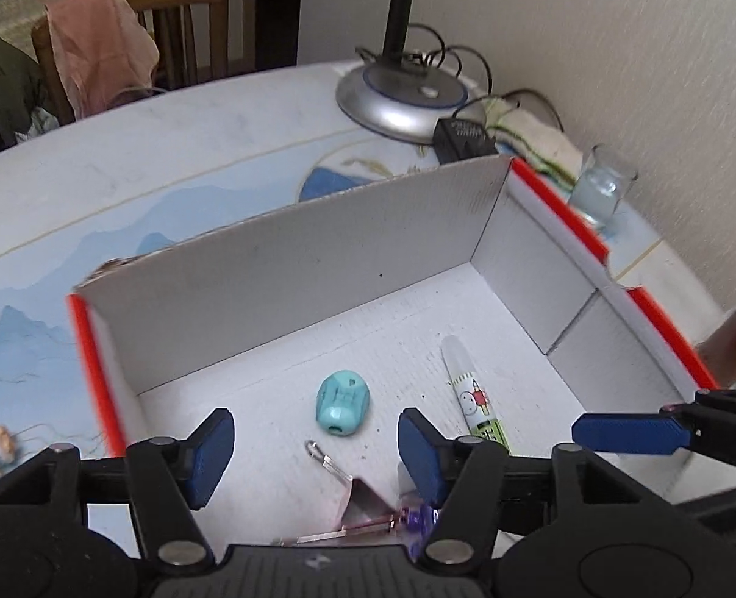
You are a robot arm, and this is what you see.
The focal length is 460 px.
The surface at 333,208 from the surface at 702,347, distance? around 0.353 m
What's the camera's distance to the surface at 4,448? around 0.200 m
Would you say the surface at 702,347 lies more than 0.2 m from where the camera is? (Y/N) Y
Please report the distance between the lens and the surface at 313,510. around 0.236 m
